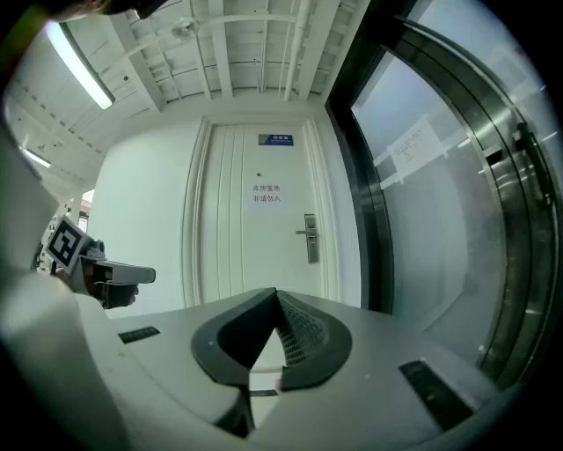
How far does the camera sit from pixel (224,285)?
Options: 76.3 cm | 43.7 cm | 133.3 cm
76.3 cm

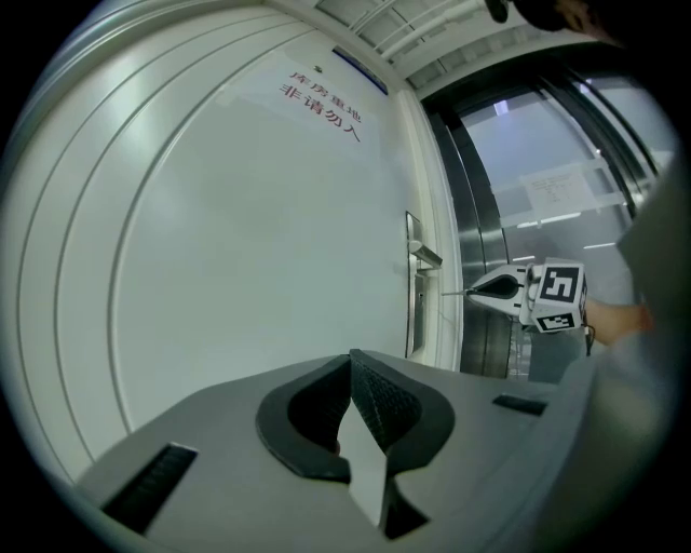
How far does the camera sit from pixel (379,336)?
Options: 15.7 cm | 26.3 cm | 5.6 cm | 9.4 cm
26.3 cm

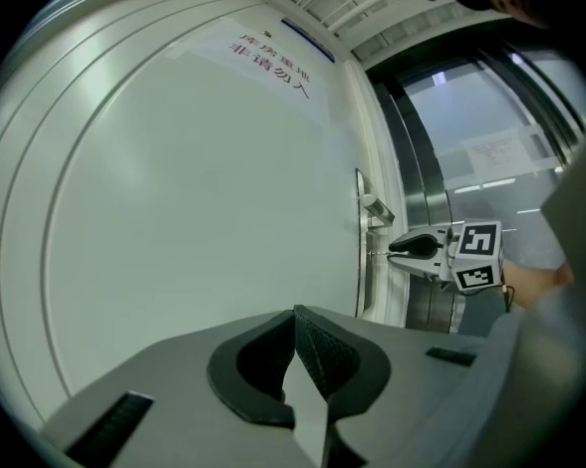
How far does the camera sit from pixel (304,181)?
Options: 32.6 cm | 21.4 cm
21.4 cm

